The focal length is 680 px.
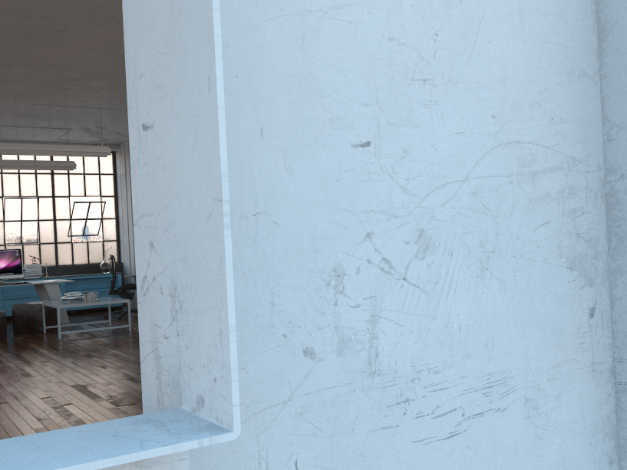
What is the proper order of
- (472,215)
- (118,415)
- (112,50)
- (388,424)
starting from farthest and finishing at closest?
(112,50) > (118,415) > (472,215) > (388,424)

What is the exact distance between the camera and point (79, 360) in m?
7.05

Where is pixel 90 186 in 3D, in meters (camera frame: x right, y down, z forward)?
(-4.46, -0.96, 13.44)

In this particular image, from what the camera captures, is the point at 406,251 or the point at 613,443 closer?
the point at 406,251

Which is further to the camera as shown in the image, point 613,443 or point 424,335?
point 613,443

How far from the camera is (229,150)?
1.28m

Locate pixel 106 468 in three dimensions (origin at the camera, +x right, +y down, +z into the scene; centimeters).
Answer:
(-29, 33, 95)

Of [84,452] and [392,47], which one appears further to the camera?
[392,47]

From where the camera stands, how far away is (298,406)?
4.41 ft

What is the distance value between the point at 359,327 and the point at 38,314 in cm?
941

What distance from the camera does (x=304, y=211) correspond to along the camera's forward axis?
4.49 ft

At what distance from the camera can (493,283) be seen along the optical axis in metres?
1.66

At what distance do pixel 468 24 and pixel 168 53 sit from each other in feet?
2.91

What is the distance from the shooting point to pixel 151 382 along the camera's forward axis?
44.6 inches

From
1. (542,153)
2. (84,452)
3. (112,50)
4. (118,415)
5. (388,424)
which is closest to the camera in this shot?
(84,452)

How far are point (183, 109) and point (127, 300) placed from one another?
29.2 ft

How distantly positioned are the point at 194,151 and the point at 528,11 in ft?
3.85

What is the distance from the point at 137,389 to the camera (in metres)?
5.48

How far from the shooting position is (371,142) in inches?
57.8

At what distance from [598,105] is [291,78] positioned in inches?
39.4

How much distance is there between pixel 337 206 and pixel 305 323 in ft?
0.82

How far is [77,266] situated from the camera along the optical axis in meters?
13.1

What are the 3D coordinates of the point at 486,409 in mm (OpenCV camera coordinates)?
(413, 418, 1633)
